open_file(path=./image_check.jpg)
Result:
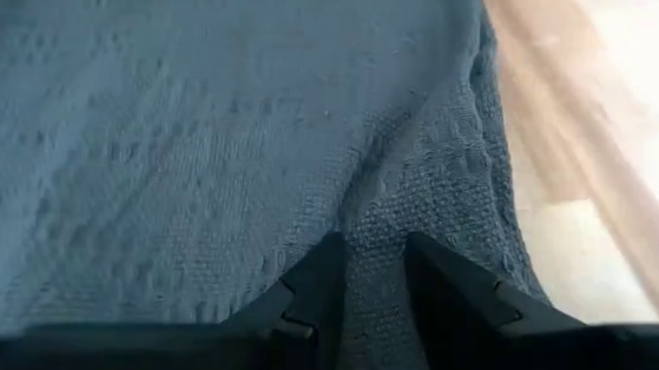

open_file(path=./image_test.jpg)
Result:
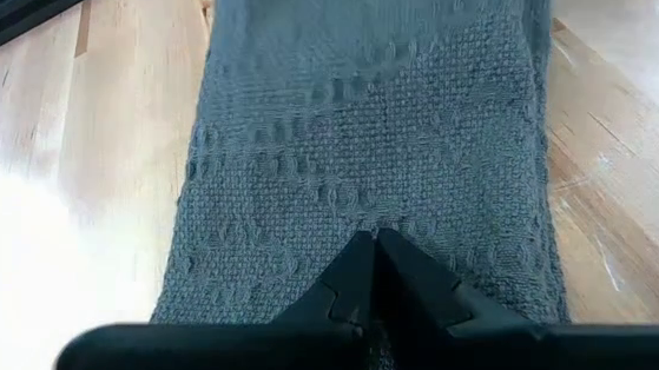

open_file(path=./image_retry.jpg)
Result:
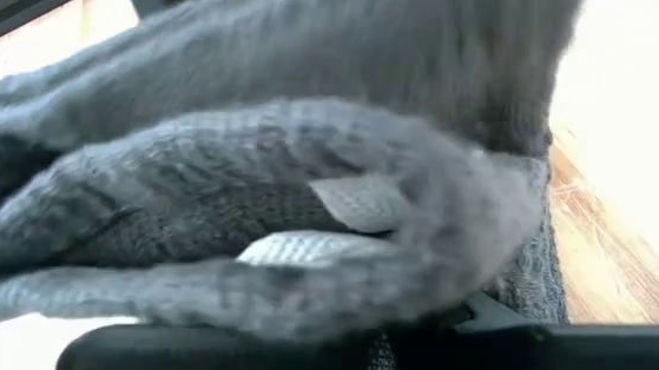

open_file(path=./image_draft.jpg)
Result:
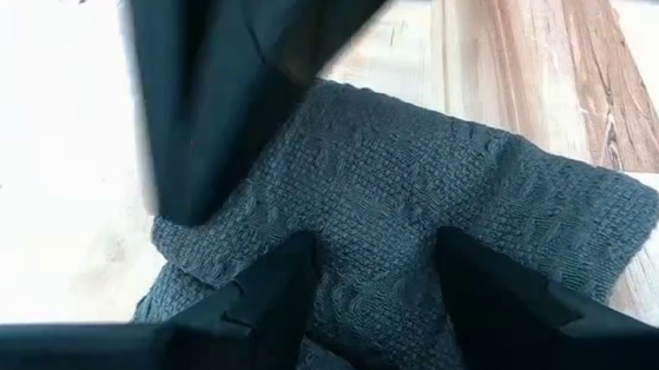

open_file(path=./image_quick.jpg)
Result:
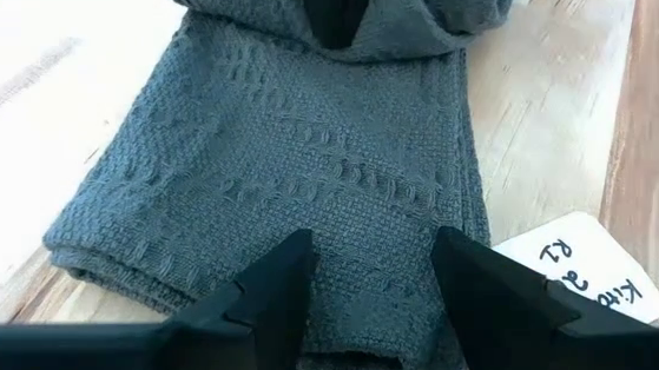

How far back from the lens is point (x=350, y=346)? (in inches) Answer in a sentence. Point (x=350, y=346) is at a depth of 4.1 inches.
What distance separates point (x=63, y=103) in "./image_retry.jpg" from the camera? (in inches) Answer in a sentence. From where the picture was taken, point (x=63, y=103) in "./image_retry.jpg" is about 3.2 inches away.
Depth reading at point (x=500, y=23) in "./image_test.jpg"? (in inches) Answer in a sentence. The z-distance from the camera to point (x=500, y=23) in "./image_test.jpg" is 4.6 inches.
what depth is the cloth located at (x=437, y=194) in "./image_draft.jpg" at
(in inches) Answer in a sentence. The distance from the camera to the cloth located at (x=437, y=194) in "./image_draft.jpg" is 3.9 inches.
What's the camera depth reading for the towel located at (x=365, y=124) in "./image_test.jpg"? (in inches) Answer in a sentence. Looking through the camera, the towel located at (x=365, y=124) in "./image_test.jpg" is about 4.7 inches away.
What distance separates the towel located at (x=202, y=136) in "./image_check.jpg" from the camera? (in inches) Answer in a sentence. The towel located at (x=202, y=136) in "./image_check.jpg" sits 5.0 inches from the camera.
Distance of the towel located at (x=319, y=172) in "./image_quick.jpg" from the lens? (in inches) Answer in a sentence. Relative to the camera, the towel located at (x=319, y=172) in "./image_quick.jpg" sits at a depth of 5.1 inches.
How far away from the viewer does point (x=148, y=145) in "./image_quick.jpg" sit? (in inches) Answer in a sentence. The depth of point (x=148, y=145) in "./image_quick.jpg" is 5.2 inches.
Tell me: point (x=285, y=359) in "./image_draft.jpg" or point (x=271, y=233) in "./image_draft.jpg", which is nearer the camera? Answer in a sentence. Looking at point (x=285, y=359) in "./image_draft.jpg" and point (x=271, y=233) in "./image_draft.jpg", the camera sits closer to point (x=285, y=359) in "./image_draft.jpg".
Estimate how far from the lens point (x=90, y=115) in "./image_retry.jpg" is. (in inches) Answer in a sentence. The distance between the camera and point (x=90, y=115) in "./image_retry.jpg" comes out to 3.2 inches.
